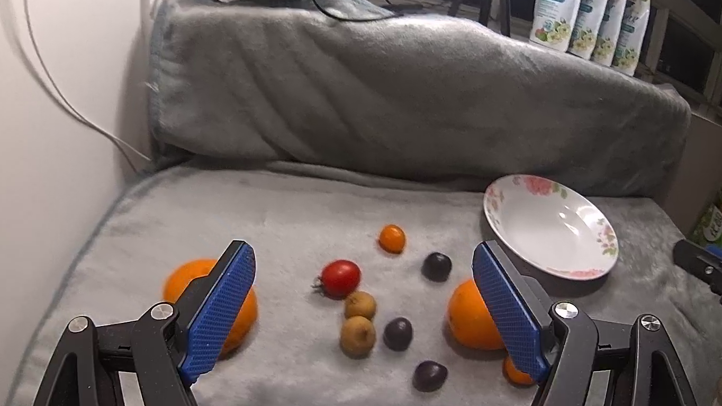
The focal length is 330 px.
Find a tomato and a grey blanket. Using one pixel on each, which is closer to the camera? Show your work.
Tomato: pixel (339, 276), depth ~ 25.1 cm
Grey blanket: pixel (427, 97), depth ~ 34.3 cm
Compare the depths: 25.1 < 34.3
Closer: tomato
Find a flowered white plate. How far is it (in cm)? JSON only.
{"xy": [548, 224], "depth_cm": 35.4}
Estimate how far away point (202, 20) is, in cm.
32.0
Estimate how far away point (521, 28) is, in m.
1.02
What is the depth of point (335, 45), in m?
0.32
